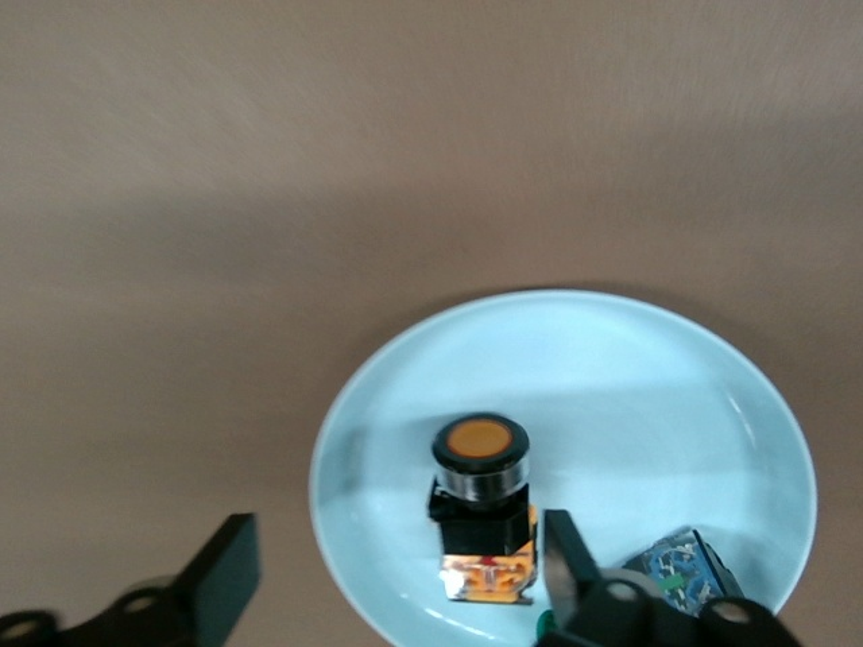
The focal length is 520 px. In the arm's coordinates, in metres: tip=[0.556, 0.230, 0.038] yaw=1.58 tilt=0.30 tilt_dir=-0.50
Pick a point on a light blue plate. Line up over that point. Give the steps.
Light blue plate: at (606, 392)
Going straight down, the gripper lands at: (426, 445)
Error right in the image ≈ 0.066 m
Error up in the image ≈ 0.026 m
Image right, in the arm's axes = (cos(yaw), sin(yaw)) = (cos(1.58), sin(1.58)) = (-0.009, 1.000)
Image up, in the arm's axes = (-sin(yaw), cos(yaw)) = (-1.000, -0.009)
Move = error right × image right + error up × image up = 0.066 × (-0.009, 1.000) + 0.026 × (-1.000, -0.009) = (-0.027, 0.066) m
Goal = tip + move = (0.556, 0.230) + (-0.027, 0.066) = (0.529, 0.296) m
Length of the move = √((-0.027)² + 0.066²) = 0.071 m
Lined up already (within 0.02 m)? 0.071 ≥ 0.02, so no
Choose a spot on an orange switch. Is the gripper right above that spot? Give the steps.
Orange switch: at (482, 519)
Going straight down, the gripper lands at: (426, 445)
Error right in the image ≈ 0.024 m
Error up in the image ≈ -0.010 m
Image right, in the arm's axes = (cos(yaw), sin(yaw)) = (cos(1.58), sin(1.58)) = (-0.009, 1.000)
Image up, in the arm's axes = (-sin(yaw), cos(yaw)) = (-1.000, -0.009)
Move = error right × image right + error up × image up = 0.024 × (-0.009, 1.000) + (-0.010) × (-1.000, -0.009) = (0.010, 0.024) m
Goal = tip + move = (0.556, 0.230) + (0.010, 0.024) = (0.566, 0.254) m
Length of the move = √(0.010² + 0.024²) = 0.026 m
Lined up (within 0.02 m)? 0.026 ≥ 0.02, so no
